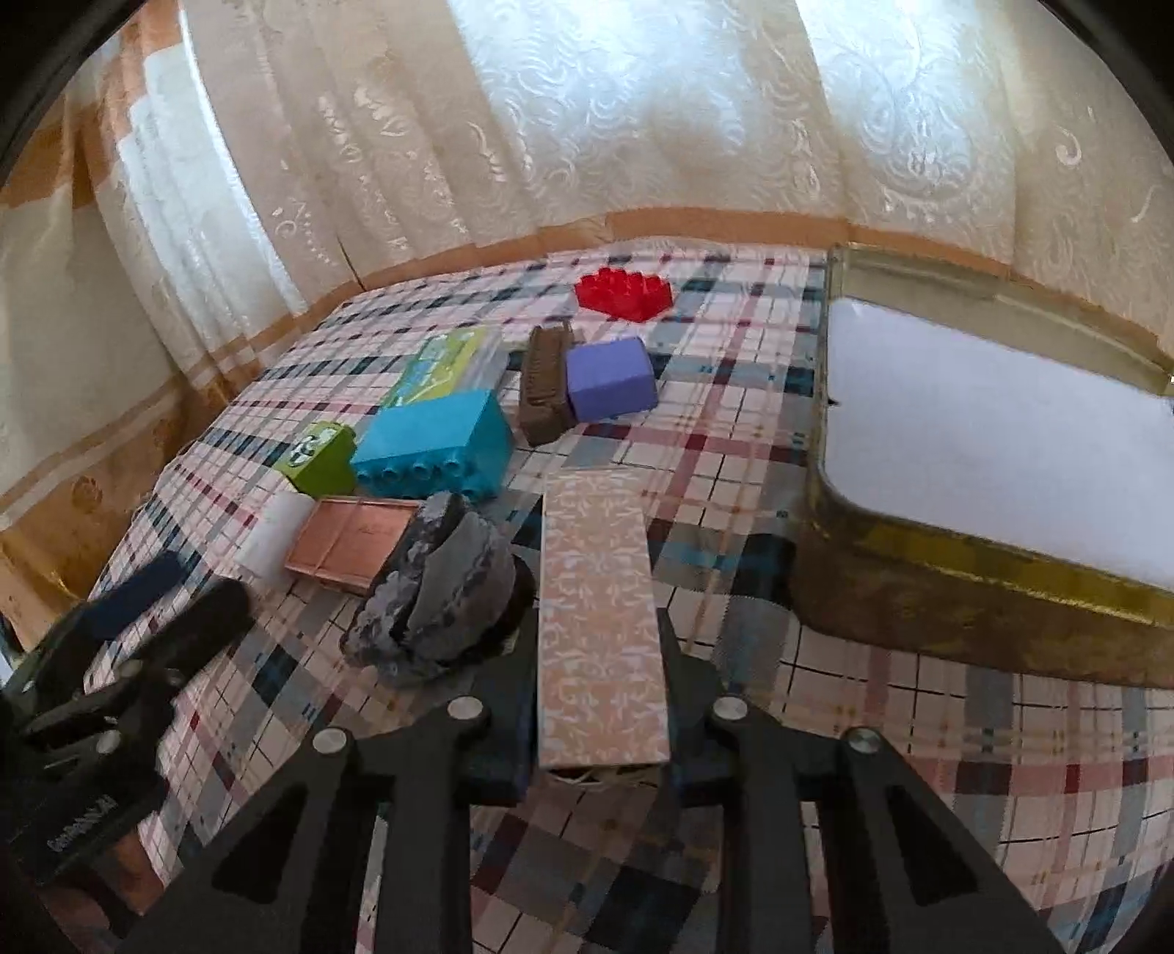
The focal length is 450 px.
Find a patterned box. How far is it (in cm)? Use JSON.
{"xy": [601, 671], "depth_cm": 8.4}
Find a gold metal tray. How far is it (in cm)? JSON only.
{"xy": [886, 581], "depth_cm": 9.1}
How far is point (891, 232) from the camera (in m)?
0.246
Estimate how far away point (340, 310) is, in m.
0.515
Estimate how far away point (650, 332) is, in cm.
25.3
